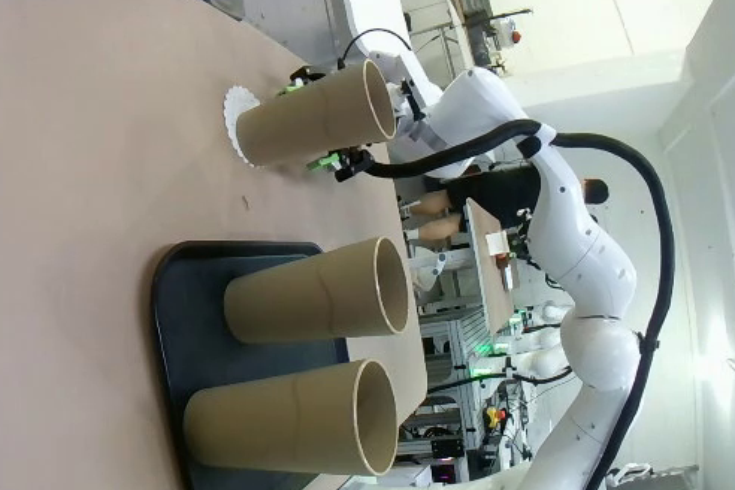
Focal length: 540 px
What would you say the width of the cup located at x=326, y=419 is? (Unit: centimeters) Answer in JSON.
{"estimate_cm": 7.1}

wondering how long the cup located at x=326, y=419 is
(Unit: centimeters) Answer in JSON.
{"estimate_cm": 16.9}

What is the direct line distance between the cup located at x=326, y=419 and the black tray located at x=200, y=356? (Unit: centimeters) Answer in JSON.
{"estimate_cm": 15.3}

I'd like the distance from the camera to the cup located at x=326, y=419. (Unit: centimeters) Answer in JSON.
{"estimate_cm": 36.2}

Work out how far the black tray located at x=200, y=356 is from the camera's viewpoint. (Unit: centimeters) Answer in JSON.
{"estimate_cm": 45.8}

